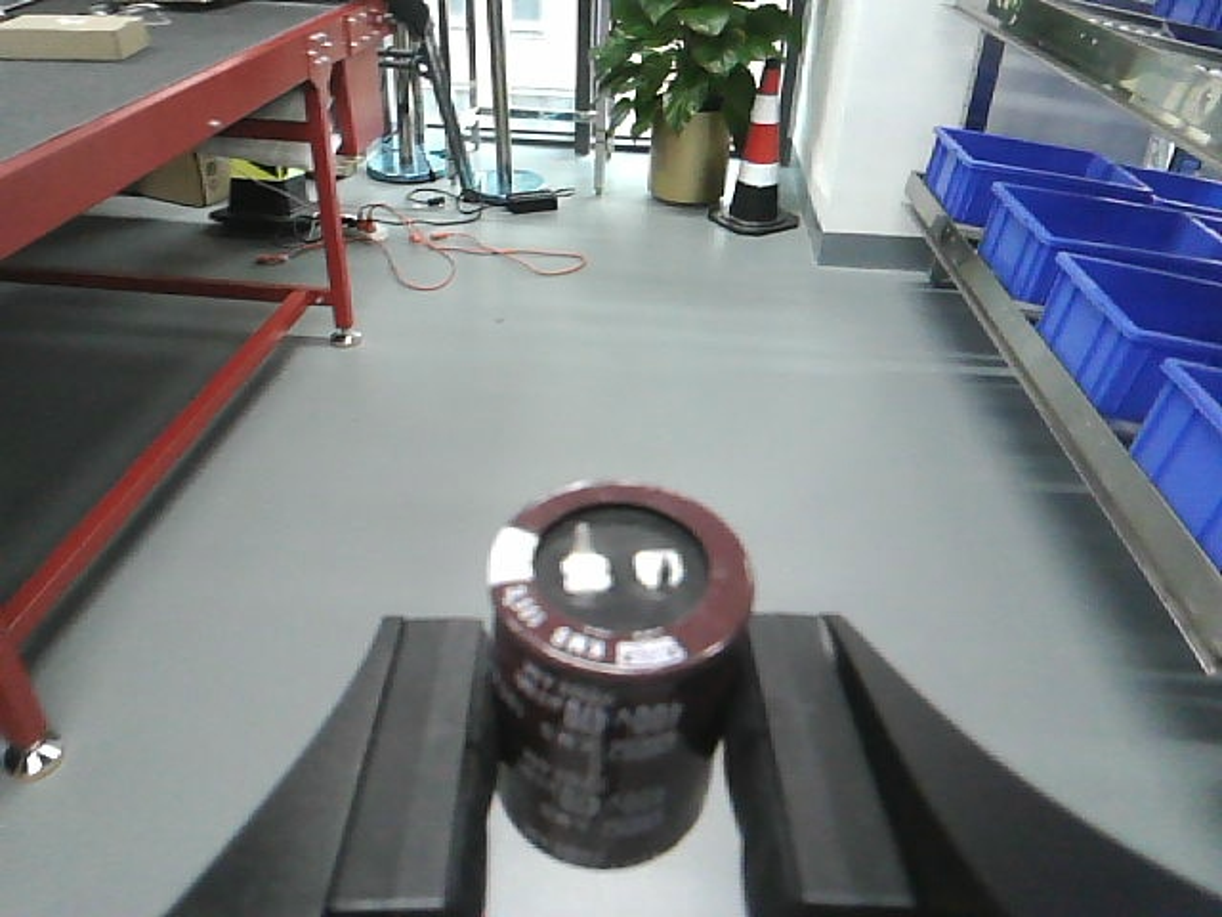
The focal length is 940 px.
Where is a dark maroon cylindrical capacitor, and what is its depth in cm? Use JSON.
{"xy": [621, 581], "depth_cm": 10.7}
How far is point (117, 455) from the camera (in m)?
1.94
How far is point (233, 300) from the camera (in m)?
2.58
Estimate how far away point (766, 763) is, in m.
0.10
